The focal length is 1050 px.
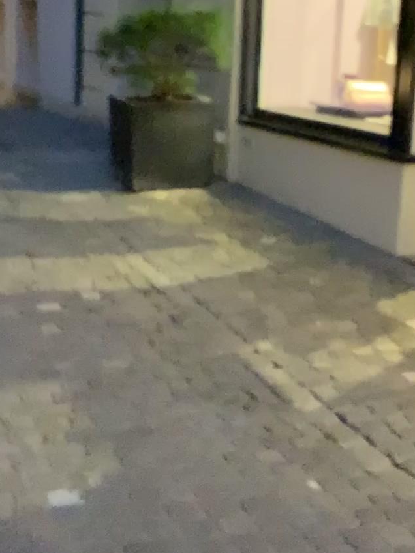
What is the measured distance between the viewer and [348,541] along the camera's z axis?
2799 millimetres

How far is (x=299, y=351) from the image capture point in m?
4.23

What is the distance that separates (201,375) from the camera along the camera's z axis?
389 centimetres

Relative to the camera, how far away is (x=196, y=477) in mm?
3053

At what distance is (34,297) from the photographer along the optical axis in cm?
458

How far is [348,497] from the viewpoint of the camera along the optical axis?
3047 millimetres
